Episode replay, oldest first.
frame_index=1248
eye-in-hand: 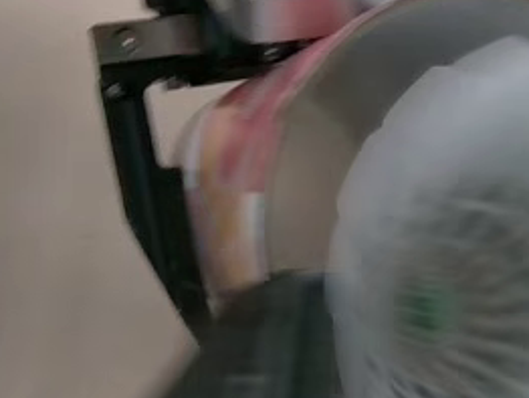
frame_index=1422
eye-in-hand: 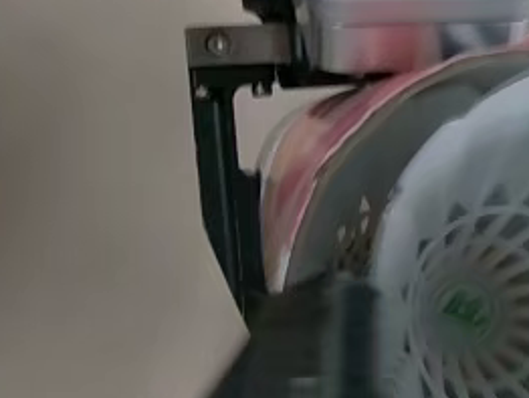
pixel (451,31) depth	13 cm
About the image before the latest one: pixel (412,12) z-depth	13 cm
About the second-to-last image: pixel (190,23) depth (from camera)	17 cm
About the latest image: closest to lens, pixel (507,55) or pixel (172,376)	Pixel (507,55)
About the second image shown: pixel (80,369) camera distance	22 cm
